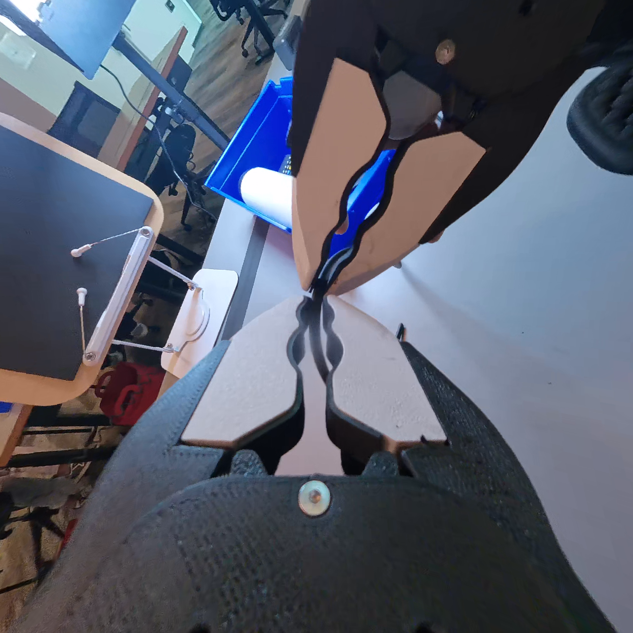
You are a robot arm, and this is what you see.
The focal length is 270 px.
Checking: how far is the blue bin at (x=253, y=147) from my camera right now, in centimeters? around 49.1 centimeters
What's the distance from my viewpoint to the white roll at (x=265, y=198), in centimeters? around 41.2 centimeters
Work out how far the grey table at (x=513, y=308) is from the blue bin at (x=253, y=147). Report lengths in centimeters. around 49.3 centimeters
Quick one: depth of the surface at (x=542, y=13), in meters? around 0.080 meters
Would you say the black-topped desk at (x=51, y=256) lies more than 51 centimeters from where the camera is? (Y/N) N
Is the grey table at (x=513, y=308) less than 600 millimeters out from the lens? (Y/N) Y
